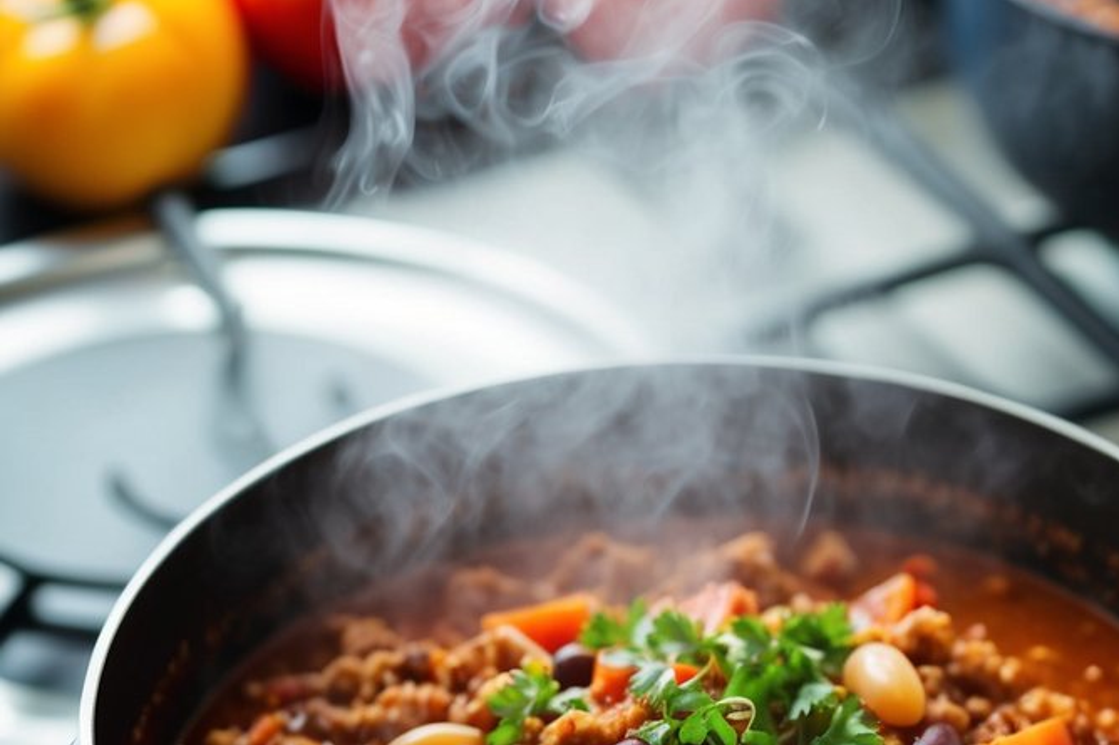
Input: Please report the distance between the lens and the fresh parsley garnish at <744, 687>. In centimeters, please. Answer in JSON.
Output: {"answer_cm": 72.0}
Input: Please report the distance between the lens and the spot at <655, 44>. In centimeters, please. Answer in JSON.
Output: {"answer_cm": 103.6}
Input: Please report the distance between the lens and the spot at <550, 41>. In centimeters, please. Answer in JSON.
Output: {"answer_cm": 106.7}
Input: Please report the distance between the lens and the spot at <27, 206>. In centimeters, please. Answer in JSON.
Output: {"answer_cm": 101.3}
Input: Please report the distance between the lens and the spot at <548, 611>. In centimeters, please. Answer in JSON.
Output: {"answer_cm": 78.6}
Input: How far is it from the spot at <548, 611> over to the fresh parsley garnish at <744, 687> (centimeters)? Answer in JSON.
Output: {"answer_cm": 8.0}
